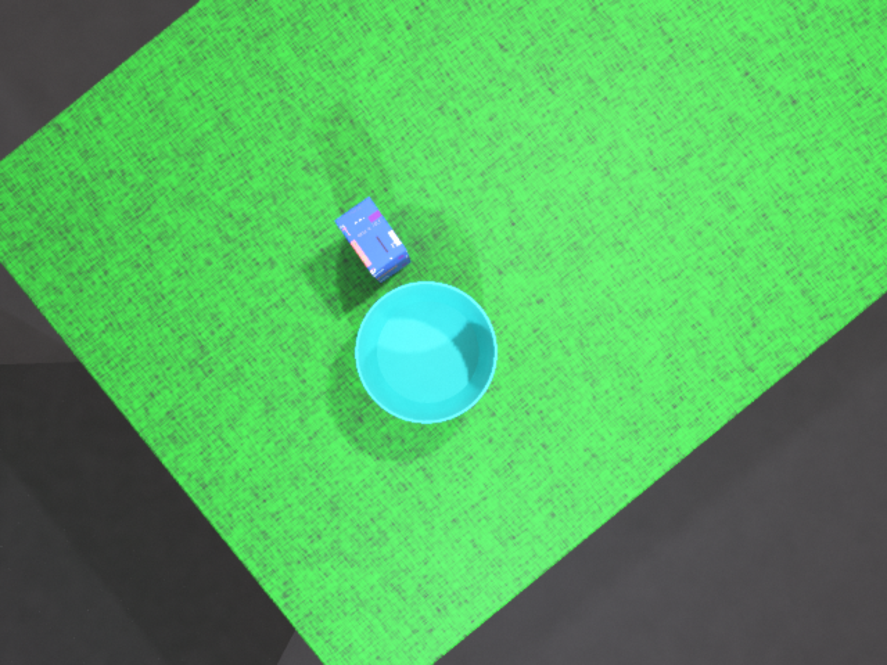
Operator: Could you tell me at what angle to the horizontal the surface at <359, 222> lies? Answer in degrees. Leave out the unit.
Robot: 0
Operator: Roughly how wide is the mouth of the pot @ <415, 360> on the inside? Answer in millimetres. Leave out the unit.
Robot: 110
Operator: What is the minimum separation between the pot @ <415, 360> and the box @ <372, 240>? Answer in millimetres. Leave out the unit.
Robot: 18
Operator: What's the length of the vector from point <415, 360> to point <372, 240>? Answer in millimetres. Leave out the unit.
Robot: 130
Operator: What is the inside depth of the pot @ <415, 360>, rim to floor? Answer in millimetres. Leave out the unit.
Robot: 66
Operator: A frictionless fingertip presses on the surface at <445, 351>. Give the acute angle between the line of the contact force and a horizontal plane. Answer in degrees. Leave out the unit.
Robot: 90
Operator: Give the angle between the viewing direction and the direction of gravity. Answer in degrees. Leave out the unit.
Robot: 1
